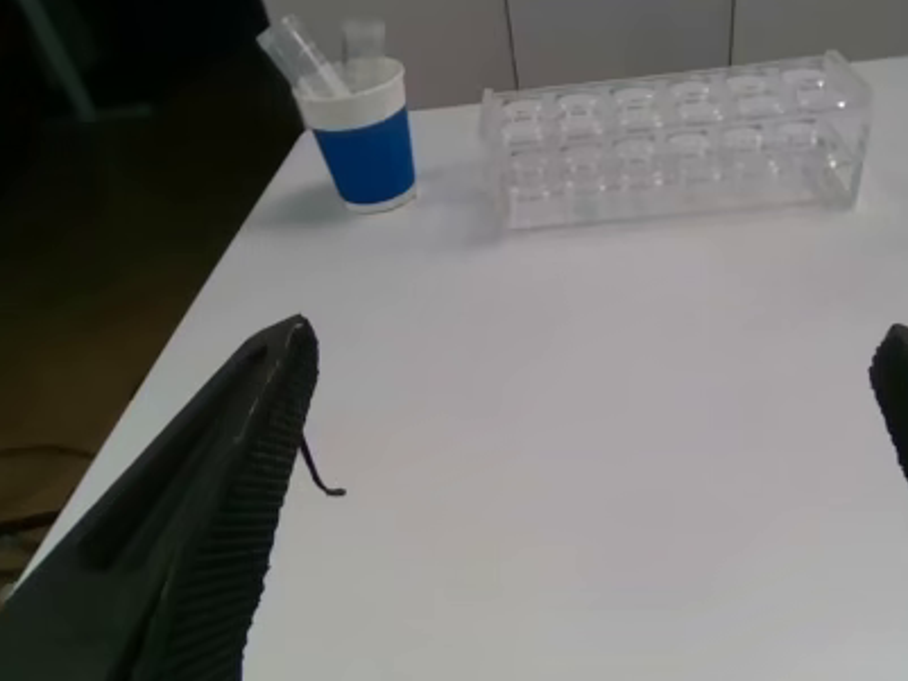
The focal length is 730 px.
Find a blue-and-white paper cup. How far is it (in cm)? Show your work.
Location: (354, 123)
Edge pixels: (353, 94), (397, 204)
Size in the image = √((397 − 353)² + (204 − 94)²) = 118 px
Real size ≈ 8.4 cm
Depth = focal length × real size ÷ size in the image = 730 × 8.4 ÷ 118 = 52.0 cm
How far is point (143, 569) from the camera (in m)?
0.073
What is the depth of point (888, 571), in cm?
27.8
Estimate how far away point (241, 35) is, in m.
3.185
